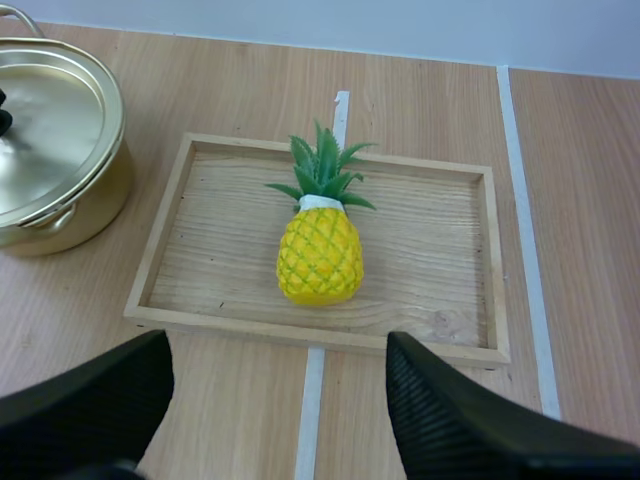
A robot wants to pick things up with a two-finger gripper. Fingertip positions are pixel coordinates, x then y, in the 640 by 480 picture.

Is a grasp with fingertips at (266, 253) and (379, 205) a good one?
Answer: Yes

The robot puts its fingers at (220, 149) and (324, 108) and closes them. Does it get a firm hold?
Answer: No

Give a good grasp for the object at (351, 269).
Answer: [[272, 224], [388, 212]]

